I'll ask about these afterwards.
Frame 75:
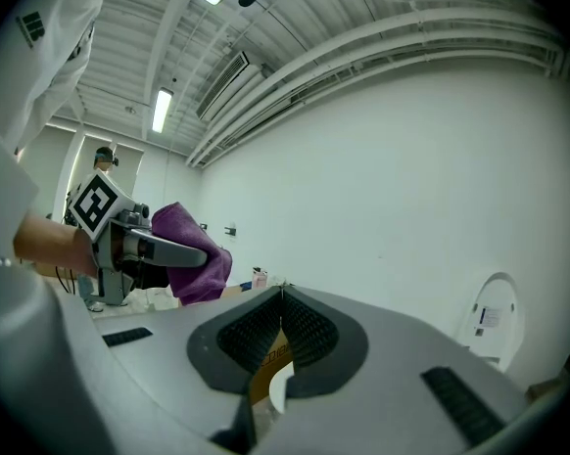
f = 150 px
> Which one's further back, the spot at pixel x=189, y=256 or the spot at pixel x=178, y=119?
the spot at pixel x=178, y=119
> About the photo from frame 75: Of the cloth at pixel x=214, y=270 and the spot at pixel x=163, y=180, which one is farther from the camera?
the spot at pixel x=163, y=180
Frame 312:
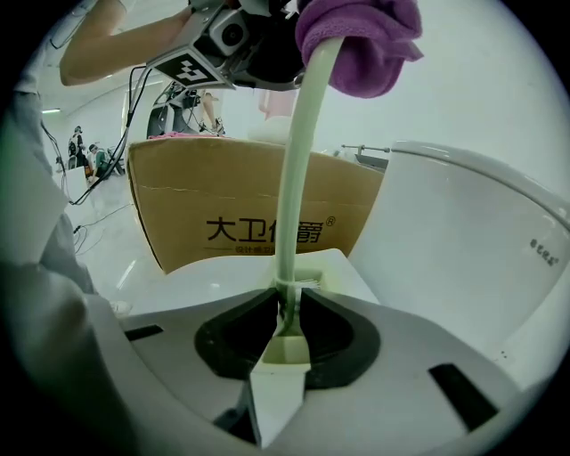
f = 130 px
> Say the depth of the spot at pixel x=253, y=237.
approximately 0.38 m
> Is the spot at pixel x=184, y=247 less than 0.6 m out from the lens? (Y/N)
Y
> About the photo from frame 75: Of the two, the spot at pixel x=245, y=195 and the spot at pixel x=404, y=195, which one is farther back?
the spot at pixel x=245, y=195
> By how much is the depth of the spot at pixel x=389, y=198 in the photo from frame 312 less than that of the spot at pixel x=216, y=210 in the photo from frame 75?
2.27 m
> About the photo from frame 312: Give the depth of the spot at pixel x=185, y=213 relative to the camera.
approximately 0.31 m
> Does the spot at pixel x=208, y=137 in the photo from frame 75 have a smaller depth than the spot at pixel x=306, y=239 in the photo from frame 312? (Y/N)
N
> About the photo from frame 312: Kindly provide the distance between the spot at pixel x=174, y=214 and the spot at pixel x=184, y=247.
approximately 0.11 m
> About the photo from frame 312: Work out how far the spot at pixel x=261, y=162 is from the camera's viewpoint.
approximately 0.30 m
